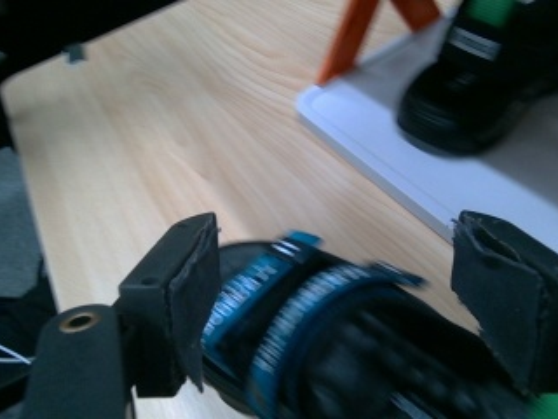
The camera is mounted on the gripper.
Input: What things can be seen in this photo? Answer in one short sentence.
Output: There are black gripper fingers, black footwear with blue straps, a wooden table, a white board, orange legs and a black object with a green part.
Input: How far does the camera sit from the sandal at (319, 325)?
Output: Looks like 11.7 cm.
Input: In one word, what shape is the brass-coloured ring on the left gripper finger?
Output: Round
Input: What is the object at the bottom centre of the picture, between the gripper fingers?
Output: It is a black sandal or shoe with blue straps that have white lettering.
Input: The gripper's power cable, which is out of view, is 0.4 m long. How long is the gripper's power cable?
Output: 0.4 m
